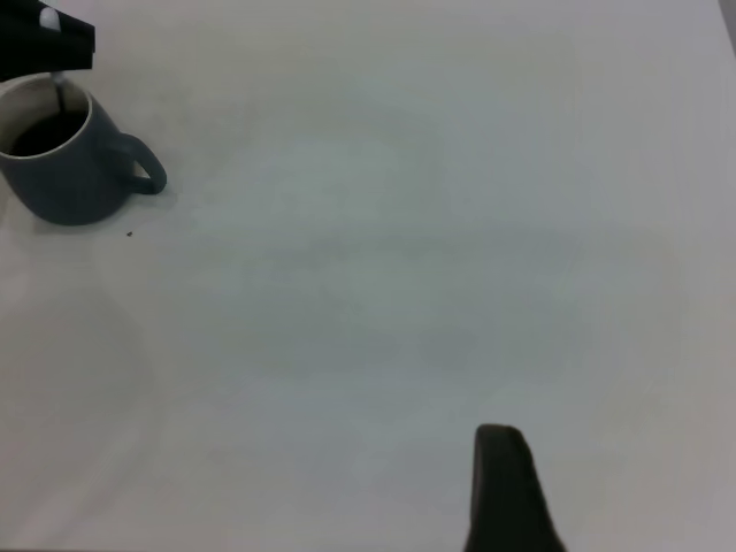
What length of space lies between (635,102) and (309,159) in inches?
10.25

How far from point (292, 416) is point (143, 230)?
18.2 cm

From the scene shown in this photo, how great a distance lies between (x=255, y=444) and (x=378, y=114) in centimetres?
27.7

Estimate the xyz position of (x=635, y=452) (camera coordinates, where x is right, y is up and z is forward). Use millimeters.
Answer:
(165, -103, 426)

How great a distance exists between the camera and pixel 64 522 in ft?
1.36

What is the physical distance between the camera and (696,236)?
0.50m

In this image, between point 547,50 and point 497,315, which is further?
point 547,50

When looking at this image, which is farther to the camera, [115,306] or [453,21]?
[453,21]

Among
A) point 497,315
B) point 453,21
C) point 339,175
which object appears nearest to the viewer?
point 497,315

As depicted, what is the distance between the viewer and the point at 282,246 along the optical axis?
501 mm

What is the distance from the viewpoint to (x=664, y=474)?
16.51 inches

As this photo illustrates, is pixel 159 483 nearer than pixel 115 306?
Yes

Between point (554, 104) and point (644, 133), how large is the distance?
72 millimetres

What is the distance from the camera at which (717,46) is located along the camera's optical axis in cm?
58.5

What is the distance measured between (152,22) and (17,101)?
0.17 meters

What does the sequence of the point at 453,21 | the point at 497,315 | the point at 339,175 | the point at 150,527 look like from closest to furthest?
the point at 150,527 < the point at 497,315 < the point at 339,175 < the point at 453,21

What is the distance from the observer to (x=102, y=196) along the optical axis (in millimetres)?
504

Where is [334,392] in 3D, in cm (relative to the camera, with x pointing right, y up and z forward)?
(-1.8, -7.1, 44.8)

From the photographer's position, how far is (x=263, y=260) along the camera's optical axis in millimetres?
496

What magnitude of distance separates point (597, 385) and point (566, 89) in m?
0.25

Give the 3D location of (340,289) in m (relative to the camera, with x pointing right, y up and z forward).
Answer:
(-0.014, -0.005, 0.483)

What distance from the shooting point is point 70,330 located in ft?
1.55

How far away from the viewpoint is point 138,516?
414 mm
